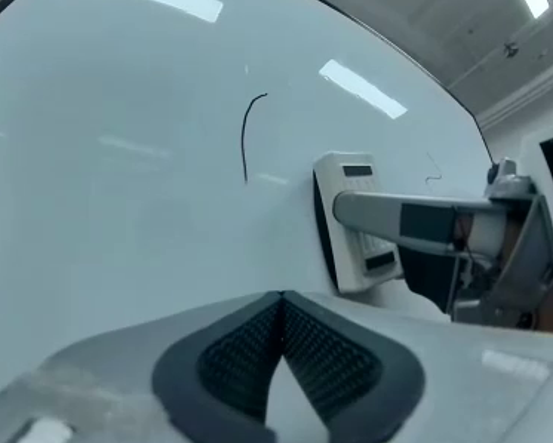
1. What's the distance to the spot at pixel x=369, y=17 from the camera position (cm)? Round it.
The camera is 110 centimeters from the spot at pixel x=369, y=17.
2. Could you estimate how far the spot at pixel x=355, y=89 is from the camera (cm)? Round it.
About 25 centimeters.
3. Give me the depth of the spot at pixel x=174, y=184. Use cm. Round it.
Roughly 15 centimeters.
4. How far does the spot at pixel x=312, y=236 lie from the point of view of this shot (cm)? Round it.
Somewhere near 19 centimeters.
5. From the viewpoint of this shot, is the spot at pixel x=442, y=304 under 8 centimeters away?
no
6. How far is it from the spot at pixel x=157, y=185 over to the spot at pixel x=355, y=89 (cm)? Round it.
Looks like 27 centimeters.
